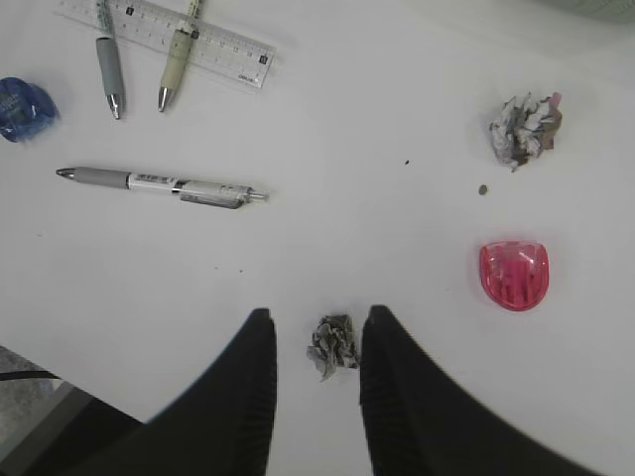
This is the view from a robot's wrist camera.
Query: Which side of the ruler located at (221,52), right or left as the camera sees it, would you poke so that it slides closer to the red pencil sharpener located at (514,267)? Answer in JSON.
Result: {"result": "left"}
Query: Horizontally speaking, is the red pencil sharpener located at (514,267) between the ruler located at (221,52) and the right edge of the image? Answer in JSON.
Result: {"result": "yes"}
